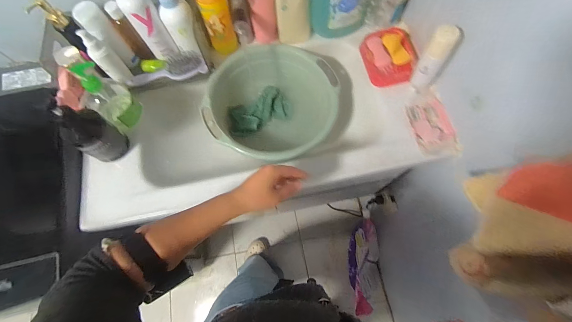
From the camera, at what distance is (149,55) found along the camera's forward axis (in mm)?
668

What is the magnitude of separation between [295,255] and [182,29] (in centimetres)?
104.0

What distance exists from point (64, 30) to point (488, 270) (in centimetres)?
89.9

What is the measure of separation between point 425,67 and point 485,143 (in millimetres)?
181

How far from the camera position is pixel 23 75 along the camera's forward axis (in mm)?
583

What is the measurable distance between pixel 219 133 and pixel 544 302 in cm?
60.3

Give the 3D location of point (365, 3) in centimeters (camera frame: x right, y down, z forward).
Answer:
(17.9, -35.4, 59.2)

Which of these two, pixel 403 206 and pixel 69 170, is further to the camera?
pixel 403 206

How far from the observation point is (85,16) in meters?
0.511

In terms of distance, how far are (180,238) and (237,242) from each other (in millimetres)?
974

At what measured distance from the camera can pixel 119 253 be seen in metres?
0.315

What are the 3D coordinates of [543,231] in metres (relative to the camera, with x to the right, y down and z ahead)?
(0.290, 0.080, 0.297)

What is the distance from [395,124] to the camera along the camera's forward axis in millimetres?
578

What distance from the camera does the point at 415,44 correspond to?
61.0 cm

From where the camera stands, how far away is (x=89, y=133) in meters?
0.508

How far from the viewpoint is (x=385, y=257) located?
3.641 feet

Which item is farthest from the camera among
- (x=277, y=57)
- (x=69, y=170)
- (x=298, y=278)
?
(x=298, y=278)

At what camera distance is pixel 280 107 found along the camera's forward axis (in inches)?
26.75

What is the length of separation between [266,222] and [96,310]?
101.1 cm

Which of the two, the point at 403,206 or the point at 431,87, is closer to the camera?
the point at 431,87

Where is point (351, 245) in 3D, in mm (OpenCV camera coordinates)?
(295, 382, 1188)

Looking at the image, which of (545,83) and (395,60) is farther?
(395,60)

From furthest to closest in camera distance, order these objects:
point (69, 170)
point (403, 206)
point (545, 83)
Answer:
1. point (403, 206)
2. point (69, 170)
3. point (545, 83)
